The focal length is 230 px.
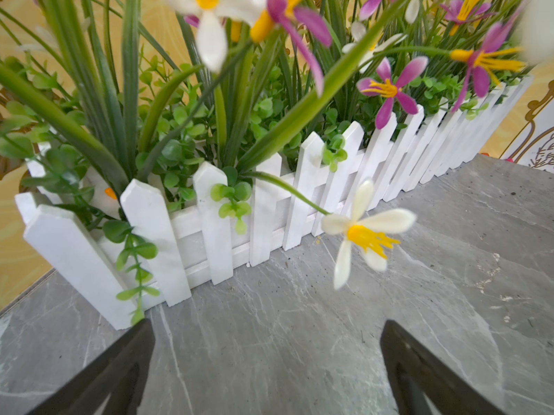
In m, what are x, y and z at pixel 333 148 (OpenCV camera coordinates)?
(0.038, -0.037, 0.158)

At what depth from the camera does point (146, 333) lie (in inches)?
3.58

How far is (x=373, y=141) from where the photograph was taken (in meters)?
0.193

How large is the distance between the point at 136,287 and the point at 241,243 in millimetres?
79

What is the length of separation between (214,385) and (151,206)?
0.122m

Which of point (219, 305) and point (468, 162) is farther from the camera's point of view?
point (468, 162)

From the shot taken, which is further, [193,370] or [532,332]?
[532,332]

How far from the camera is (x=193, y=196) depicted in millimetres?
125

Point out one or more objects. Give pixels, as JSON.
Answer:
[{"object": "flower fence", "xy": [216, 222]}]

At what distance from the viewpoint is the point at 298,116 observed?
0.297ft

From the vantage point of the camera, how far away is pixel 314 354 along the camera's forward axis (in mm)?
175

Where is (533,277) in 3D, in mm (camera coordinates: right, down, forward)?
(249, 64, 243)

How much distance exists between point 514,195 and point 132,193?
44.9 centimetres

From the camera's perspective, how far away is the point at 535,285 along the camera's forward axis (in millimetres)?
237

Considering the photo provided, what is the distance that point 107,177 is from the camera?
0.334 feet

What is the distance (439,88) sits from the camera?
0.192 metres

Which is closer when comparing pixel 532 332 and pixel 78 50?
pixel 78 50

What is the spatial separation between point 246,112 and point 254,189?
4.9 centimetres
